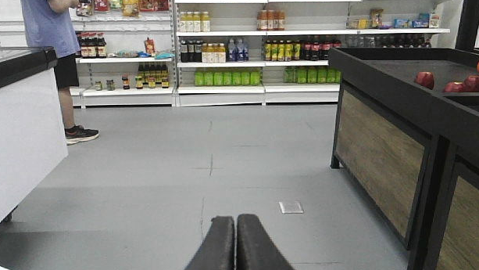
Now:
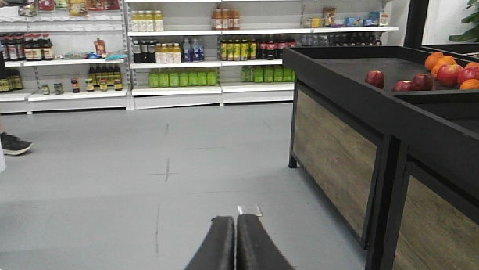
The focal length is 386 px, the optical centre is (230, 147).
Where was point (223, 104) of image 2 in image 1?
[265, 104]
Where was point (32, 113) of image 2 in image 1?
[85, 107]
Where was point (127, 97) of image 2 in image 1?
[173, 94]
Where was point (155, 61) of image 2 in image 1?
[200, 60]
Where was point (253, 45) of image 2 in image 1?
[297, 45]
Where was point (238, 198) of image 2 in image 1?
[280, 195]
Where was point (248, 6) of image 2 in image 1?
[294, 7]
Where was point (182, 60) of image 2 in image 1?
[227, 60]
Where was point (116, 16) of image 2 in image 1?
[166, 17]
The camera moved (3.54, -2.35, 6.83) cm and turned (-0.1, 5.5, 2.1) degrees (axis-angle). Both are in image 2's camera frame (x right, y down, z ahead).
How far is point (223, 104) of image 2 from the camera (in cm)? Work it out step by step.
Same point in image 1: (265, 104)
Lens distortion: small
Without the rotation = (265, 104) rotated by (0.1, -5.5, -2.1) degrees = (226, 103)
Parallax in x = 226 − 223 = 3 px, too small to triangulate
Estimated depth ≈ 402.8 cm
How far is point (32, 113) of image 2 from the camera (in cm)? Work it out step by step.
Same point in image 1: (85, 107)
Lens distortion: small
Without the rotation = (85, 107) rotated by (0.1, -5.5, -2.1) degrees = (40, 111)
Parallax in x = 40 − 32 = 8 px, too small to triangulate
Estimated depth ≈ 381.6 cm
